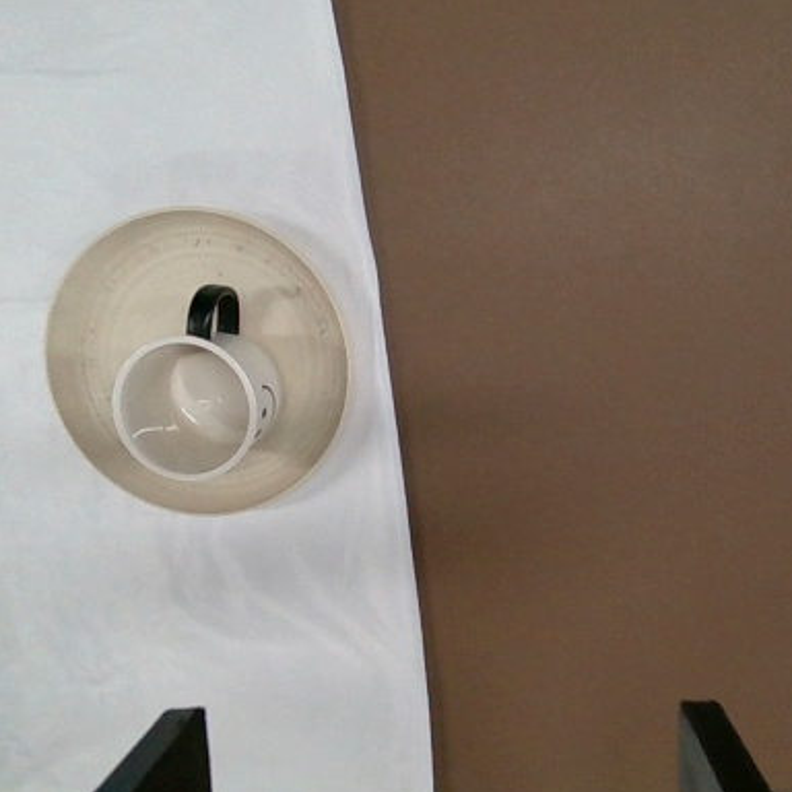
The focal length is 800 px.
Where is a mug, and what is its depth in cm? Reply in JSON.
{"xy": [196, 394], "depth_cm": 59.8}
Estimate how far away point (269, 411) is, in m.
0.560
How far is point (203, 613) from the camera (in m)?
0.632
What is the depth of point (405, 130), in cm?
56.6
